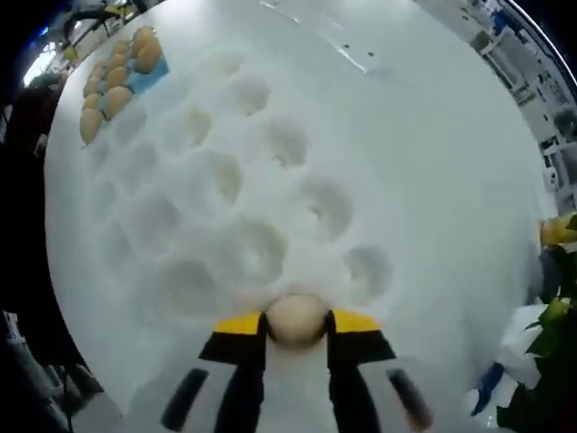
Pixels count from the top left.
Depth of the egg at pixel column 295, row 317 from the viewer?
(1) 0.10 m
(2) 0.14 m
(1)
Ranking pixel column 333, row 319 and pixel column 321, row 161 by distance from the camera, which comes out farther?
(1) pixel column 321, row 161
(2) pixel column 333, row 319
(1)
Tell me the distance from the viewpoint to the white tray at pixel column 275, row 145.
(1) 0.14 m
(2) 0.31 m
(1)
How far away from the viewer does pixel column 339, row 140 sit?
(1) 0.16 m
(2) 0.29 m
(1)
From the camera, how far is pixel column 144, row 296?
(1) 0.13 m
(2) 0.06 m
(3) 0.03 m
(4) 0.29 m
(1)
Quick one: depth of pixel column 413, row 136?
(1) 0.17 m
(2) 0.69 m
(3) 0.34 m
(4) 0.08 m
(1)
